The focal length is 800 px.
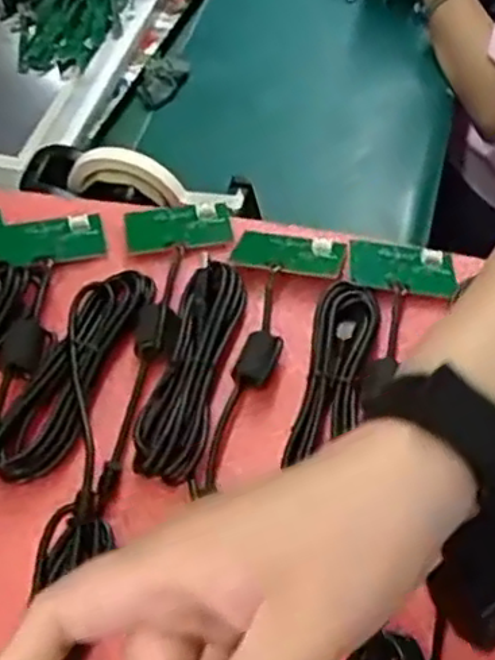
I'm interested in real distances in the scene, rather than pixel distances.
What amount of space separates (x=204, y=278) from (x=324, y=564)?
27.5 cm

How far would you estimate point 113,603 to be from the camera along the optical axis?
231 millimetres

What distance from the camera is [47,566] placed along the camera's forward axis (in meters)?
0.386

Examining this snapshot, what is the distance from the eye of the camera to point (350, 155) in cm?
79.9

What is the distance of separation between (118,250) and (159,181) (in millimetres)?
127

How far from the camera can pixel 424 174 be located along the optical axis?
80.0cm

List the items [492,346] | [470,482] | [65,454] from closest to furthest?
[470,482], [492,346], [65,454]

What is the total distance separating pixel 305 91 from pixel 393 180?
5.89 inches

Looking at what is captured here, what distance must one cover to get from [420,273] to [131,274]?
182 millimetres

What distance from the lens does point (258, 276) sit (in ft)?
1.647

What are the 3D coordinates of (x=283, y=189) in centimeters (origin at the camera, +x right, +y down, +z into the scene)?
(3.8, -13.5, 78.2)

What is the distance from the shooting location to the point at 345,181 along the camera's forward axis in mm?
792

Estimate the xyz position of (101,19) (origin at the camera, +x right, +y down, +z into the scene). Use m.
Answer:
(-0.149, -0.323, 0.869)

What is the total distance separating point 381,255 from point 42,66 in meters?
0.499

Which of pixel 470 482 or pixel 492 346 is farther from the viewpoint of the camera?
pixel 492 346

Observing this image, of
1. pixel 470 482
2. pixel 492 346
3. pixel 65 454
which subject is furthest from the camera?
pixel 65 454

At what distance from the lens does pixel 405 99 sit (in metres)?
0.855

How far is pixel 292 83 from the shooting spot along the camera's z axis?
87.6 cm

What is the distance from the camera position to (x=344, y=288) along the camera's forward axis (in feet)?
1.576

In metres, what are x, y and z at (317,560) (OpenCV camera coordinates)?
(0.021, 0.068, 0.229)

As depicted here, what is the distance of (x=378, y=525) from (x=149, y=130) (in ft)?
2.140
